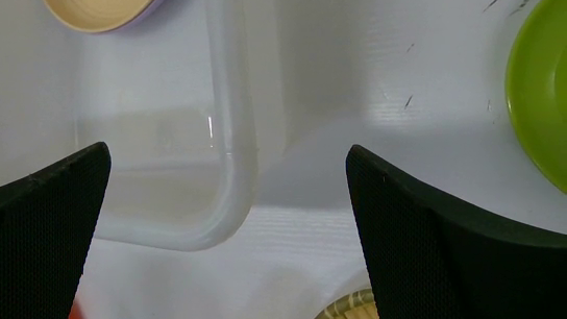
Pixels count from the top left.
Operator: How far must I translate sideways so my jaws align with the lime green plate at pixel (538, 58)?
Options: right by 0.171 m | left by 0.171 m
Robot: right by 0.171 m
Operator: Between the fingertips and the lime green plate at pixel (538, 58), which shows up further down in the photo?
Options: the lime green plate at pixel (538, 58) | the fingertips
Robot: the fingertips
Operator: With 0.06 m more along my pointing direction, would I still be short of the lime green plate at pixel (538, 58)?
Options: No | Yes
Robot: Yes
